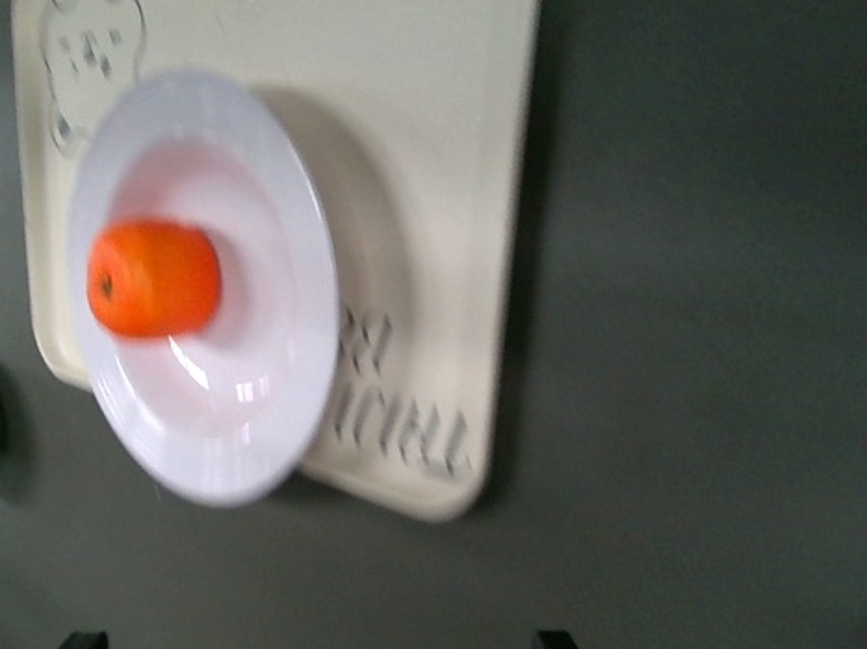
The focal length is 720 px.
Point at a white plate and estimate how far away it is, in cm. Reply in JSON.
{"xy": [214, 408], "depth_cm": 41.2}
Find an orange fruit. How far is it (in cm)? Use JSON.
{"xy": [153, 269], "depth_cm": 36.3}
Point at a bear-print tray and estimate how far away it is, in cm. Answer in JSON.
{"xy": [388, 62], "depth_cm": 31.1}
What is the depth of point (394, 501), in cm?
34.4
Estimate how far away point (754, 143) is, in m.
0.232
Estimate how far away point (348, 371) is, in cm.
35.5
